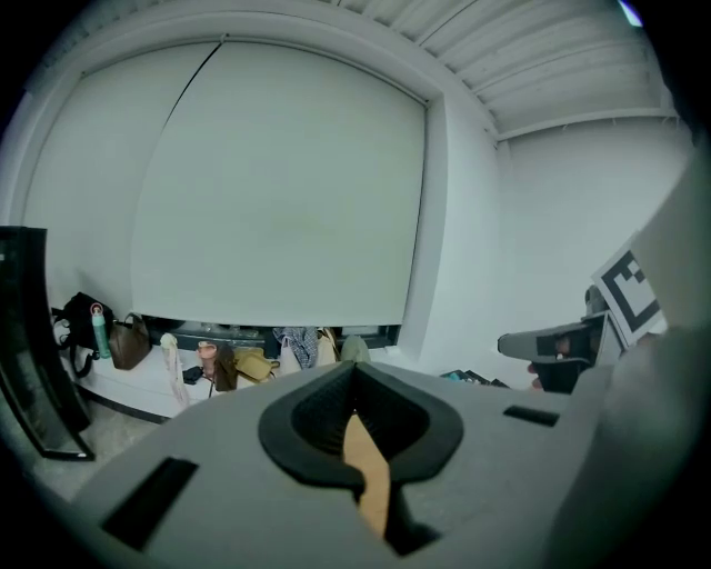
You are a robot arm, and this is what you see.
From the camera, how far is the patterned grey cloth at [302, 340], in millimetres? 764
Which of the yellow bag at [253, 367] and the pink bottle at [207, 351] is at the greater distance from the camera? yellow bag
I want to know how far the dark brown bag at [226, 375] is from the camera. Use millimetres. 565
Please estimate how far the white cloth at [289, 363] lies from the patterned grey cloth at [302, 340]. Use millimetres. 125
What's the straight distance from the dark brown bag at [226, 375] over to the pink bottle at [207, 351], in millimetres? 144
